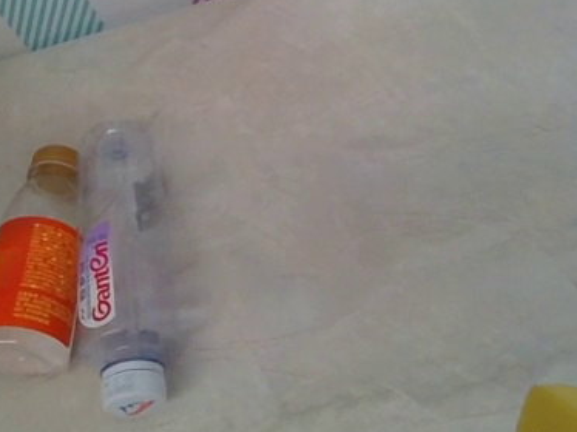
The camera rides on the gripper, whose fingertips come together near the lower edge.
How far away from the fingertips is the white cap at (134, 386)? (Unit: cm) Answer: 21.4
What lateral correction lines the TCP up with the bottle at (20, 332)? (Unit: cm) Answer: left: 10.0
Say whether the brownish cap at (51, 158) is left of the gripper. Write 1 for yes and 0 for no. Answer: 1
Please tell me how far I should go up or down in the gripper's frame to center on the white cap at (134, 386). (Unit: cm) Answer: down: 14.3
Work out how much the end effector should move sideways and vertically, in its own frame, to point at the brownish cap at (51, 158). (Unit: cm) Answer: left: 10.8, down: 9.1
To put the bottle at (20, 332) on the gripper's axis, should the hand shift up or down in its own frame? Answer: down
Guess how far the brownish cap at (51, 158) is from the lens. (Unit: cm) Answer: 41.8
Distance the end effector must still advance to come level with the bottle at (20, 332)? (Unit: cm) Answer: 18.9
